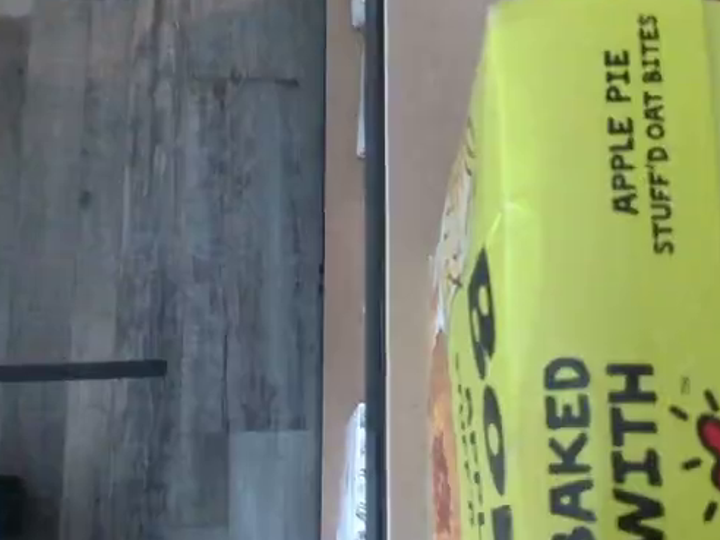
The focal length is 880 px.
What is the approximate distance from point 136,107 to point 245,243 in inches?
8.30

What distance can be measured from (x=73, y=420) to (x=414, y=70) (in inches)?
30.70

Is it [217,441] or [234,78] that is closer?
[217,441]

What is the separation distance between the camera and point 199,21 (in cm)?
111.9

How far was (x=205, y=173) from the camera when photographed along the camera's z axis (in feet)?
3.50

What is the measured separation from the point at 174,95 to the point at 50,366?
350 millimetres

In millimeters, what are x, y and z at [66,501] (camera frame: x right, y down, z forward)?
(-311, 246, 954)

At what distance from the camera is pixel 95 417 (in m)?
0.98

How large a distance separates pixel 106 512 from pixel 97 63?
526mm

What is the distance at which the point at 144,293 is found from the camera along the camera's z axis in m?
1.02

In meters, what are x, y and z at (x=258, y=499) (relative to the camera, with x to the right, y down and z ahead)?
(-0.111, 0.252, 0.970)

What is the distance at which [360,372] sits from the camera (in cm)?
94.5

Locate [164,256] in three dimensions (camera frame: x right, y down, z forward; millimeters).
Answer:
(-225, -15, 1035)

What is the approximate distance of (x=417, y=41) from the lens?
31.4 centimetres

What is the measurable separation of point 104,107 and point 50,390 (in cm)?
33.8

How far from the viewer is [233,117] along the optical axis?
1.09m

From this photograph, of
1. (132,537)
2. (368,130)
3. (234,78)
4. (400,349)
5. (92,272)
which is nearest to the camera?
(400,349)

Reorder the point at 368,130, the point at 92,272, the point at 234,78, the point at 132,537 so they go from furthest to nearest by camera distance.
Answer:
1. the point at 234,78
2. the point at 92,272
3. the point at 132,537
4. the point at 368,130

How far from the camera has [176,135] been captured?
1076 millimetres

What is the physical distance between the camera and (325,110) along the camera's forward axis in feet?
3.35

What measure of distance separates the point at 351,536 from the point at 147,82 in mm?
617

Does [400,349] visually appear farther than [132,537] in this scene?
No
